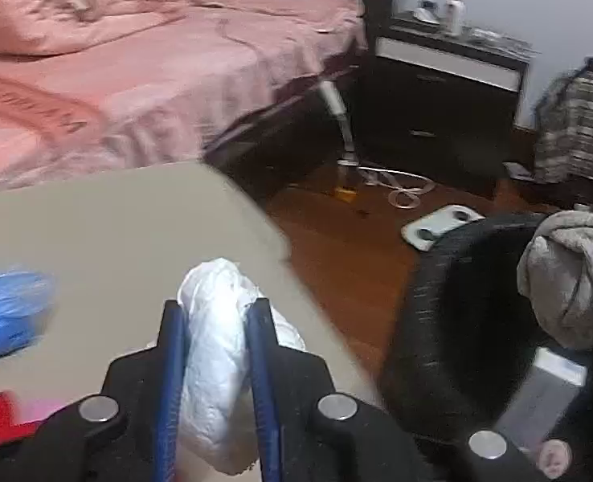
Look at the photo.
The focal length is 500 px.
**Question:** I'm trying to figure out if the spot at pixel x=195, y=481 or the spot at pixel x=529, y=160 is closer to the camera. Which?
**Answer:** the spot at pixel x=195, y=481

**Question:** Which is at a greater distance from the camera, the spot at pixel x=259, y=30 or the spot at pixel x=101, y=405?
**Answer:** the spot at pixel x=259, y=30

**Question:** Depth to the spot at pixel x=214, y=63, please. Answer in cm.
**Answer:** 102.7 centimetres

**Question:** When you look at this picture and think about how far things are from the camera, which would you say is nearer, the spot at pixel x=475, y=252 or the spot at pixel x=401, y=168?
**Answer:** the spot at pixel x=475, y=252

**Question:** If I drew a straight line from the spot at pixel x=529, y=160 to the spot at pixel x=195, y=481, how long would it be (cm)?
**Answer:** 178.8 centimetres

